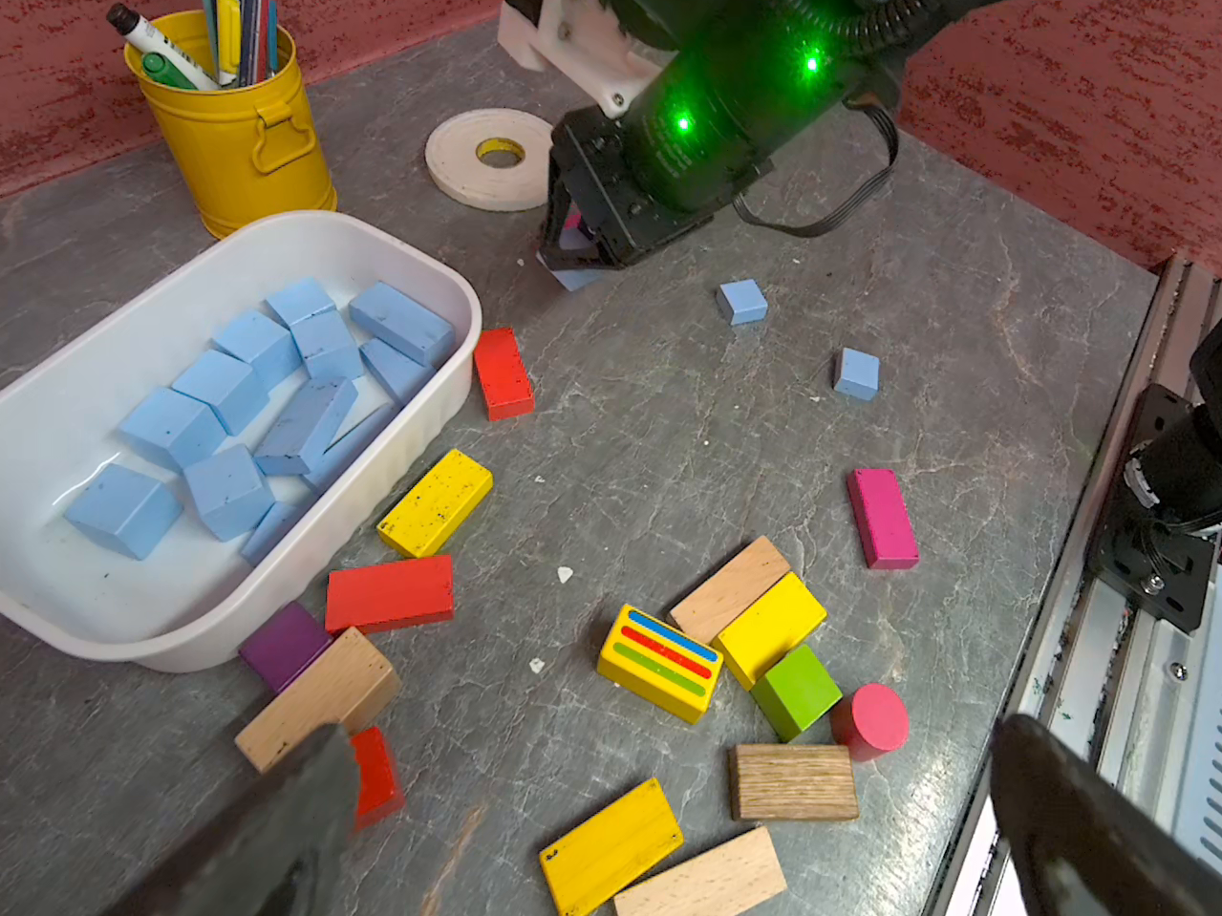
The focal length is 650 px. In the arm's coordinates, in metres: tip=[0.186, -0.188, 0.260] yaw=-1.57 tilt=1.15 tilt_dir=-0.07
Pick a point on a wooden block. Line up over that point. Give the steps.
Wooden block: pixel (346, 687)
Going straight down, the gripper lands at: (588, 875)
Offset right in the picture ≈ -0.115 m
Offset up in the picture ≈ 0.064 m
Picture right, in the arm's axes = (cos(yaw), sin(yaw)) = (cos(-1.57), sin(-1.57)) = (0.001, -1.000)
Picture up, in the arm's axes = (-sin(yaw), cos(yaw)) = (1.000, 0.001)
Move = offset right * picture right + offset up * picture up = -0.115 * (0.001, -1.000) + 0.064 * (1.000, 0.001) = (0.064, 0.115) m
Target = tip + move = (0.186, -0.188) + (0.064, 0.115) = (0.250, -0.073) m
Distance to move = sqrt(0.064^2 + 0.115^2) = 0.132 m
Lined up already (within 0.02 m)? 0.132 >= 0.02, so no
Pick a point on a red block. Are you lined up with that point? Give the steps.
Red block: pixel (396, 595)
Going straight down, the gripper lands at: (588, 875)
Offset right in the picture ≈ -0.107 m
Offset up in the picture ≈ 0.110 m
Picture right, in the arm's axes = (cos(yaw), sin(yaw)) = (cos(-1.57), sin(-1.57)) = (0.001, -1.000)
Picture up, in the arm's axes = (-sin(yaw), cos(yaw)) = (1.000, 0.001)
Move = offset right * picture right + offset up * picture up = -0.107 * (0.001, -1.000) + 0.110 * (1.000, 0.001) = (0.110, 0.107) m
Target = tip + move = (0.186, -0.188) + (0.110, 0.107) = (0.296, -0.081) m
Distance to move = sqrt(0.110^2 + 0.107^2) = 0.153 m
Lined up (within 0.02 m)? 0.153 >= 0.02, so no
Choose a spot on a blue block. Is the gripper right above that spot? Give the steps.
Blue block: pixel (129, 507)
Going straight down, the gripper lands at: (588, 875)
Offset right in the picture ≈ -0.238 m
Offset up in the picture ≈ 0.137 m
Picture right, in the arm's axes = (cos(yaw), sin(yaw)) = (cos(-1.57), sin(-1.57)) = (0.001, -1.000)
Picture up, in the arm's axes = (-sin(yaw), cos(yaw)) = (1.000, 0.001)
Move = offset right * picture right + offset up * picture up = -0.238 * (0.001, -1.000) + 0.137 * (1.000, 0.001) = (0.137, 0.238) m
Target = tip + move = (0.186, -0.188) + (0.137, 0.238) = (0.323, 0.050) m
Distance to move = sqrt(0.137^2 + 0.238^2) = 0.275 m
Lined up (within 0.02 m)? 0.275 >= 0.02, so no
